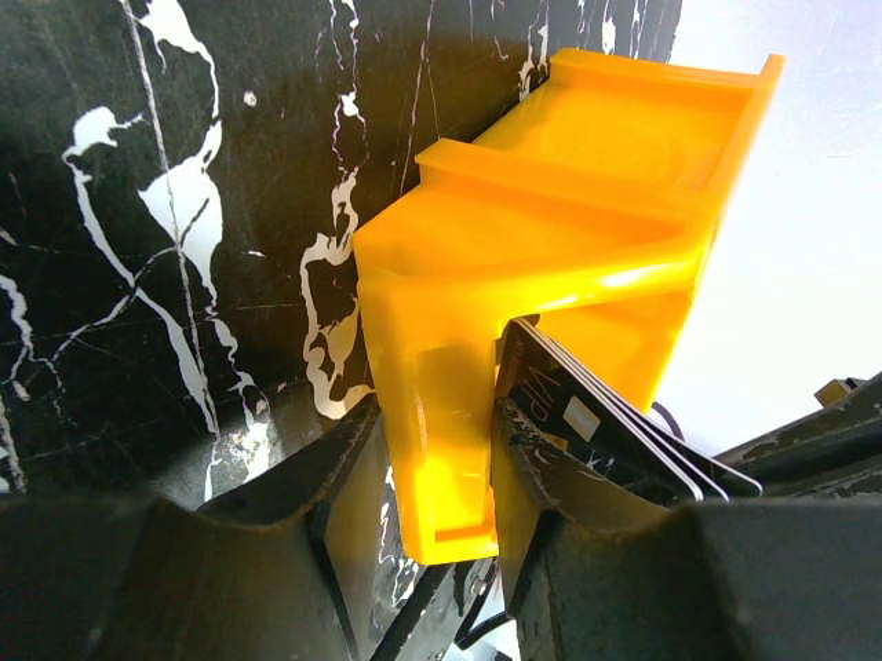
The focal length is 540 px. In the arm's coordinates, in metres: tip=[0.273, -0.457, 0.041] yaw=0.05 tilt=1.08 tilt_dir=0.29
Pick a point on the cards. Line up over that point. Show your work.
Cards: at (607, 426)
Spot straight below the gripper: (355, 372)
Offset right in the image ≈ -0.005 m (measured parallel to the ground, though from here the point appears right of the landing spot)
Offset up in the image ≈ 0.020 m (measured parallel to the ground, though from here the point appears below the landing spot)
Image right, in the arm's axes = (cos(yaw), sin(yaw)) = (cos(0.05), sin(0.05)) = (0.999, 0.050)
Image up, in the arm's axes = (-sin(yaw), cos(yaw)) = (-0.050, 0.999)
Move = offset right × image right + offset up × image up = -0.005 × (0.999, 0.050) + 0.020 × (-0.050, 0.999) = (-0.006, 0.020) m
New position = tip + move = (0.273, -0.457) + (-0.006, 0.020) = (0.267, -0.437) m
Distance to move = √((-0.006)² + 0.020²) = 0.021 m
Lined up before the move (within 0.02 m)? 0.021 ≥ 0.02, so no
